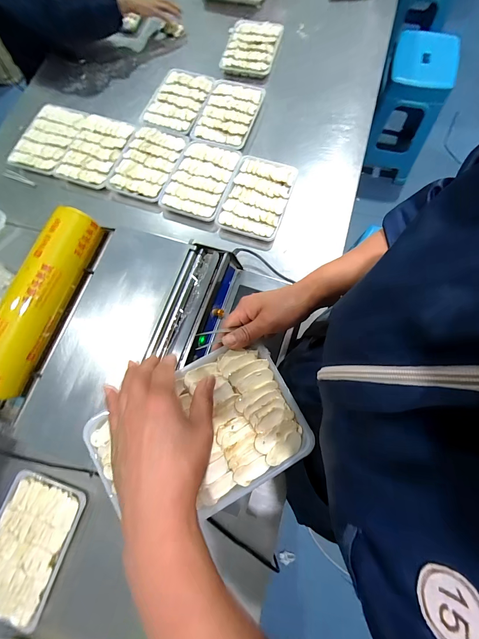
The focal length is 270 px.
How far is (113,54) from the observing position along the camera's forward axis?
106.1 centimetres

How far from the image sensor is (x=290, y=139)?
2.564 feet

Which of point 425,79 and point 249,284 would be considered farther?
point 425,79

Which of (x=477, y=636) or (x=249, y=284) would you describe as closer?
(x=477, y=636)

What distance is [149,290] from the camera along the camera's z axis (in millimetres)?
583

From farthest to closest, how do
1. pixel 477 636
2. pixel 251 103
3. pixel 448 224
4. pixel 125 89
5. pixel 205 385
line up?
1. pixel 125 89
2. pixel 251 103
3. pixel 205 385
4. pixel 448 224
5. pixel 477 636

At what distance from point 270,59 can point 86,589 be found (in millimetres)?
1475

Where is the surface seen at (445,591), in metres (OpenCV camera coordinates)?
(0.097, 0.129, 0.125)

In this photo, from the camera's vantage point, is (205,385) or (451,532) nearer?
(451,532)

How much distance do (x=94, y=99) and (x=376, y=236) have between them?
106.2 cm

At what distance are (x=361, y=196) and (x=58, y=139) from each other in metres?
1.456

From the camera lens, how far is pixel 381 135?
158.3 cm

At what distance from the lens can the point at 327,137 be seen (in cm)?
78.5

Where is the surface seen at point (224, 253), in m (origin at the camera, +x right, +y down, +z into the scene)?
(-0.029, -0.132, 0.556)

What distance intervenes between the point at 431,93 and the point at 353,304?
1.603 metres

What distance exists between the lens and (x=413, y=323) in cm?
16.8

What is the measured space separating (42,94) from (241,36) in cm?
69.9

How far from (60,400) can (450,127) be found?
2.561m

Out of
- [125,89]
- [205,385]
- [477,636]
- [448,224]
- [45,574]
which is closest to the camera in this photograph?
[477,636]

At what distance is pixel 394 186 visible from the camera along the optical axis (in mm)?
1570

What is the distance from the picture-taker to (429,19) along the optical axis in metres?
1.640

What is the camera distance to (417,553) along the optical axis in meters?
0.138

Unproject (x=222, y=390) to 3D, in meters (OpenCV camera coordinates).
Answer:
(-0.020, 0.086, 0.327)
